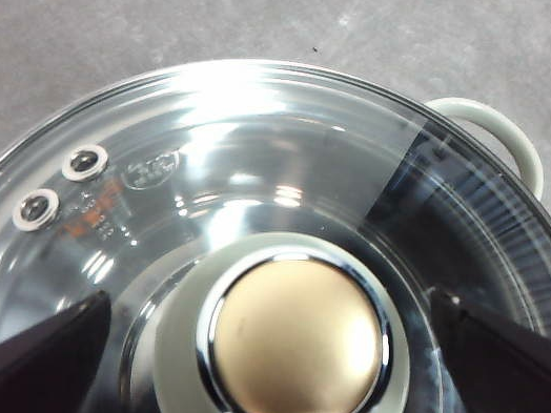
Query: Camera distance of the spot at x=284, y=137?
A. 7.4 cm
B. 21.5 cm
C. 15.0 cm
D. 10.5 cm
Result: B
Query: Of the spot at x=55, y=155 and the spot at x=35, y=99, which has the smaller depth?
A. the spot at x=35, y=99
B. the spot at x=55, y=155
Result: B
Query: I'd like the distance from the camera to the spot at x=334, y=369.
A. 19.5 cm
B. 63.3 cm
C. 35.1 cm
D. 10.8 cm
Result: D
Query: Estimate the real-world distance between the spot at x=334, y=369 and the spot at x=60, y=197.
A. 8.3 cm
B. 12.8 cm
Result: B
Query: depth check: the spot at x=105, y=180 beyond the spot at x=396, y=387?
A. No
B. Yes
Result: B
Query: The spot at x=60, y=197 — depth?
A. 18.3 cm
B. 9.3 cm
C. 35.9 cm
D. 4.7 cm
Result: A
Query: how far the spot at x=105, y=180 from the spot at x=55, y=155
Give it in centimetres.
Result: 2.1 cm.
